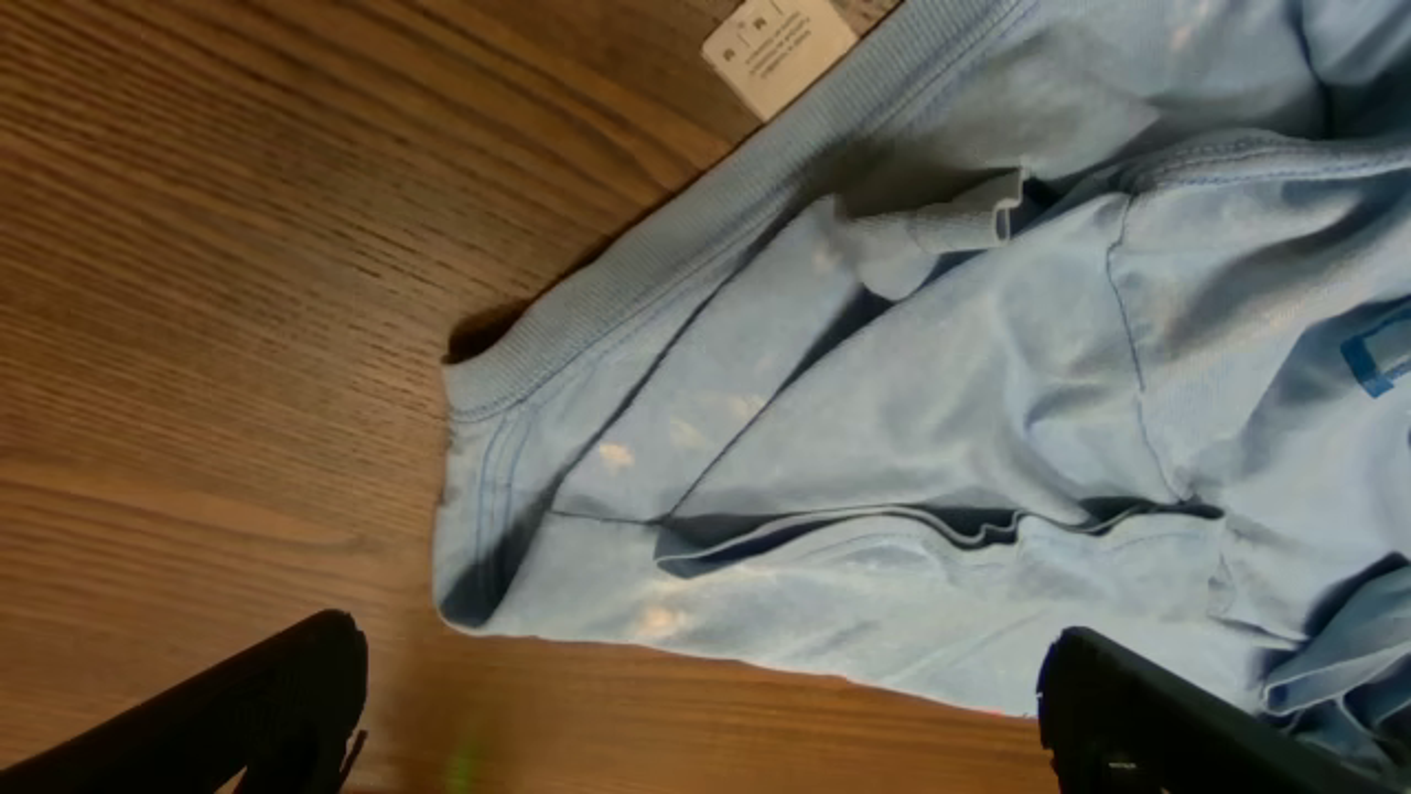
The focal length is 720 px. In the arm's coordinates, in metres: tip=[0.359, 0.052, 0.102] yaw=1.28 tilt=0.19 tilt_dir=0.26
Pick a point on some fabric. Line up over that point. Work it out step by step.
Fabric: at (957, 398)
Where the gripper would land: (663, 282)
Error right in the image ≈ 0.086 m
Error up in the image ≈ -0.039 m
Image right, in the arm's axes = (cos(yaw), sin(yaw)) = (cos(1.28), sin(1.28)) = (0.287, 0.958)
Image up, in the arm's axes = (-sin(yaw), cos(yaw)) = (-0.958, 0.287)
Move = error right × image right + error up × image up = 0.086 × (0.287, 0.958) + (-0.039) × (-0.958, 0.287) = (0.062, 0.071) m
Goal = tip + move = (0.359, 0.052) + (0.062, 0.071) = (0.421, 0.123) m
Length of the move = √(0.062² + 0.071²) = 0.094 m
Lined up already (within 0.02 m)? 0.094 ≥ 0.02, so no
